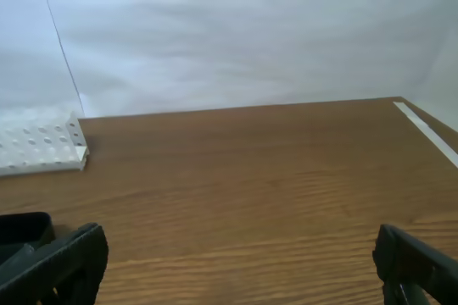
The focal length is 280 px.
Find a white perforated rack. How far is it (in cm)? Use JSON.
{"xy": [26, 141], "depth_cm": 41.2}
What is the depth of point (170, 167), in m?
0.466
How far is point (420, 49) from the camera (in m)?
0.660
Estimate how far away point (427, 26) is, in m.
0.629
